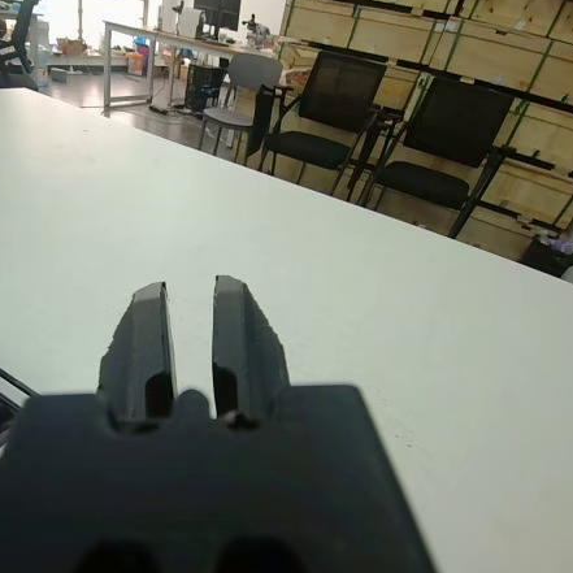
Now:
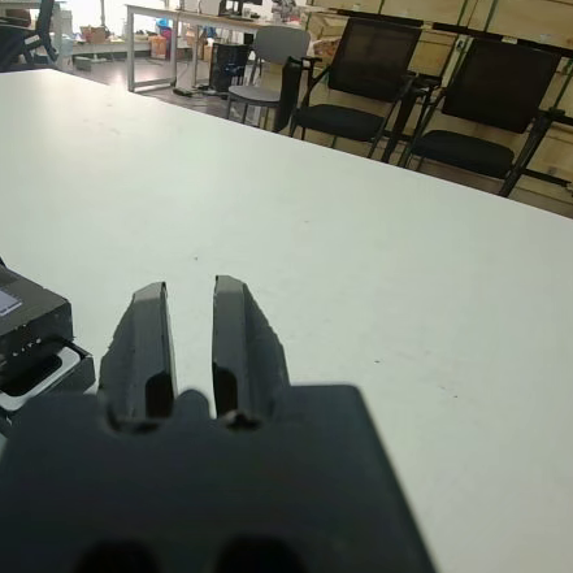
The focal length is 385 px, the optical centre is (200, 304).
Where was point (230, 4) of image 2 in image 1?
[207, 28]
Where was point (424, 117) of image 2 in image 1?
[387, 148]
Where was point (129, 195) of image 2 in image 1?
[102, 230]
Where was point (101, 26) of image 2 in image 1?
[79, 39]
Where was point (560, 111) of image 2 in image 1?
[512, 148]
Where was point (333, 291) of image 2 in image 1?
[297, 336]
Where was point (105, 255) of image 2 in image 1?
[77, 295]
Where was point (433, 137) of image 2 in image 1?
[395, 167]
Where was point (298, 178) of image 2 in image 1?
[267, 216]
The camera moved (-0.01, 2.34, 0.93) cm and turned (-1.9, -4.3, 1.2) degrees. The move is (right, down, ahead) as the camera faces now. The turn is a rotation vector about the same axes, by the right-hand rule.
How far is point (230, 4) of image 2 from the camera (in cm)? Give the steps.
Same point in image 1: (207, 28)
Lens distortion: small
Without the rotation = (207, 28) rotated by (1.9, 4.3, -1.2) degrees = (230, 7)
Parallax in y = 7 - 4 = 3 px, too small to triangulate
Depth by eye ~ 296.4 cm
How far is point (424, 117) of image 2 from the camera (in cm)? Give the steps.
Same point in image 1: (387, 148)
Lens distortion: small
Without the rotation = (387, 148) rotated by (1.9, 4.3, -1.2) degrees = (424, 122)
Parallax in y = 122 - 117 = 5 px, too small to triangulate
Depth by eye ~ 193.0 cm
